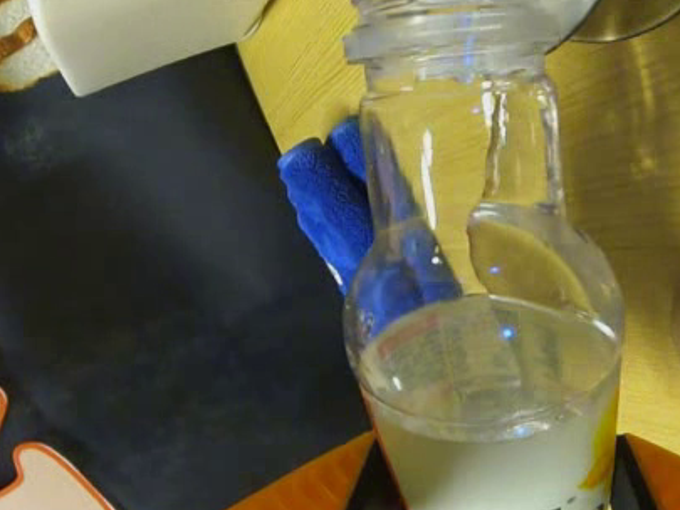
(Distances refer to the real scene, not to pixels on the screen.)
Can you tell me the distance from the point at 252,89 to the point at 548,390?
0.464m

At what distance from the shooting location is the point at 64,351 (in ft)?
1.338

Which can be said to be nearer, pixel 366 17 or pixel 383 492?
pixel 366 17

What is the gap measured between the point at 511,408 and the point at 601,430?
0.081ft

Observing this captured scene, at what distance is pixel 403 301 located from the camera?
0.306ft

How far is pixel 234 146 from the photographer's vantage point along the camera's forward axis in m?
0.479

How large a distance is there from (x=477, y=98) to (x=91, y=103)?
1.473 ft

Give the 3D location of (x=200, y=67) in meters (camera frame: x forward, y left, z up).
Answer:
(0.466, 0.140, 0.190)

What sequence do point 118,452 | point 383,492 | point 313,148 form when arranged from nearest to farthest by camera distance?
point 383,492 < point 313,148 < point 118,452

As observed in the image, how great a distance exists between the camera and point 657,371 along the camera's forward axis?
0.624 ft

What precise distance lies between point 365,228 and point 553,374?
0.612 feet

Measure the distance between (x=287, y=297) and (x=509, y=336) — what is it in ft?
1.337

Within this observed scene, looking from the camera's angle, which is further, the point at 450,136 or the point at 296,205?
the point at 296,205

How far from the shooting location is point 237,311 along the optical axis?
1.539 feet

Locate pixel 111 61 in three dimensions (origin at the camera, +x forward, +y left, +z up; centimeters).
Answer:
(31.2, 16.0, 13.5)

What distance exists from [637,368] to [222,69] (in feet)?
1.458

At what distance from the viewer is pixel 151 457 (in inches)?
16.78

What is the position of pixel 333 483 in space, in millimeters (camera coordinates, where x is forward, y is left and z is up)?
(116, 5, -60)

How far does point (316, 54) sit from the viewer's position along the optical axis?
1.020 feet

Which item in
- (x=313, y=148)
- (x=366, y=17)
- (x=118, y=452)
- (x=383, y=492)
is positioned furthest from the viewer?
(x=118, y=452)

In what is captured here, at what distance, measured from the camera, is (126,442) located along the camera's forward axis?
1.376 ft

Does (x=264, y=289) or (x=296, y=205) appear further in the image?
(x=264, y=289)

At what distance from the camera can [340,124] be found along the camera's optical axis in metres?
0.279
